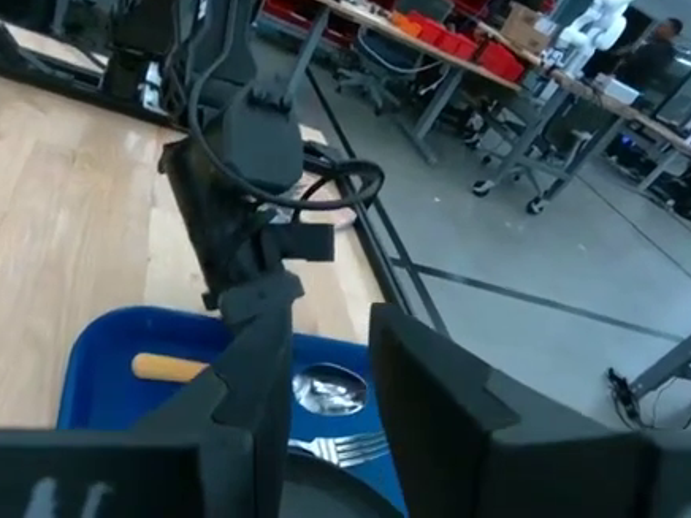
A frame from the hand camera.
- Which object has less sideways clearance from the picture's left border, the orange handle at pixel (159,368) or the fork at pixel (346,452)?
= the orange handle
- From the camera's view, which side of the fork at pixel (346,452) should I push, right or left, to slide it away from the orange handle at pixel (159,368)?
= left
